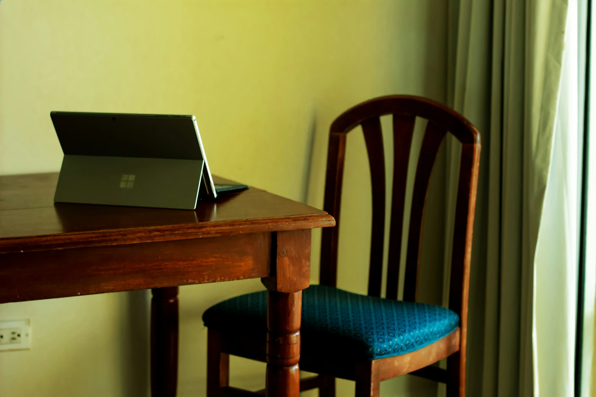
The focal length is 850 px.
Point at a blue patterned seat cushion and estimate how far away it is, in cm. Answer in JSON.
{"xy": [342, 322], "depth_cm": 184.8}
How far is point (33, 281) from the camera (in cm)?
148.4
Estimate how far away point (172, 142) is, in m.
1.640
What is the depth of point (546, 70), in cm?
202.3
